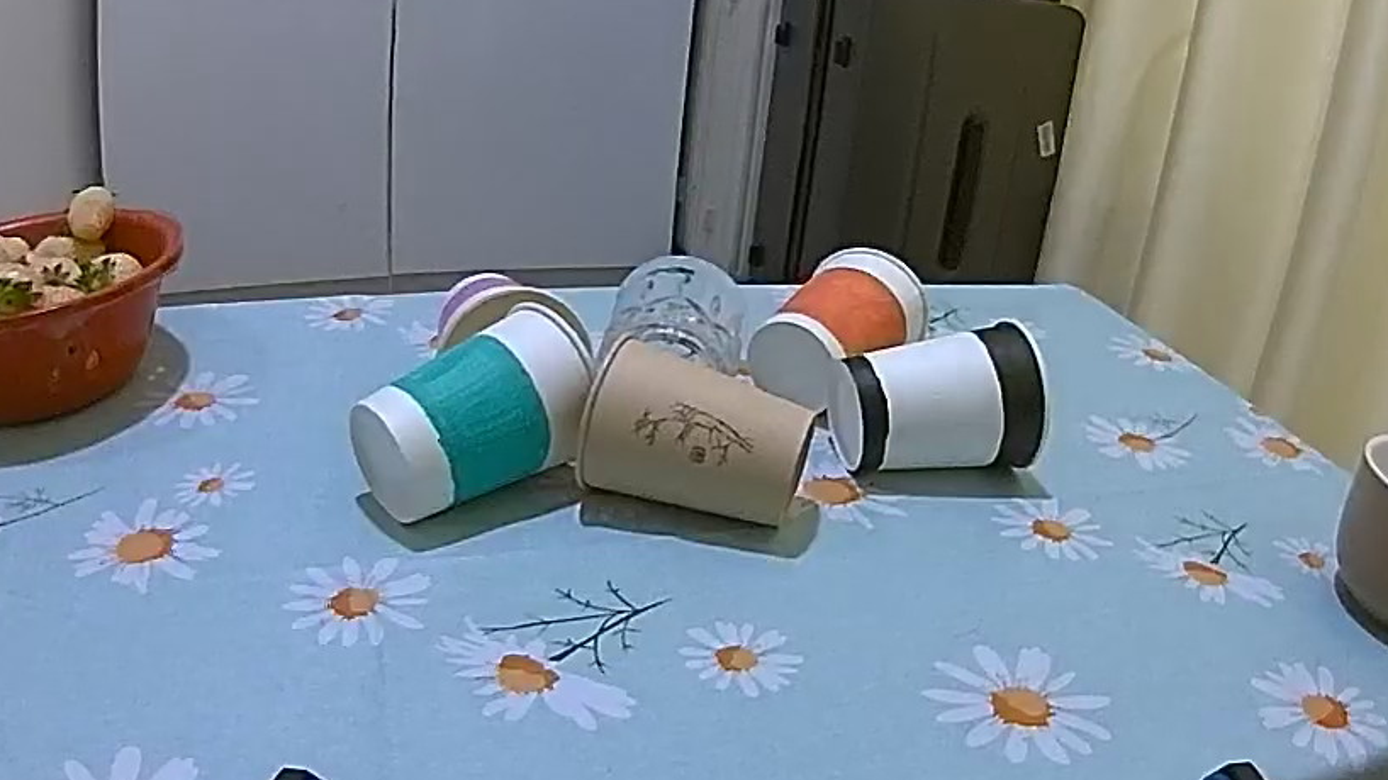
Prompt: If the image were mirrored left to right before planning, on which side, right or left, would the orange food bowl at (26, 368) appear?
Response: right

Prompt: Which side border of the image, left or right, has less space between it and the orange food bowl at (26, 368)?
Response: left

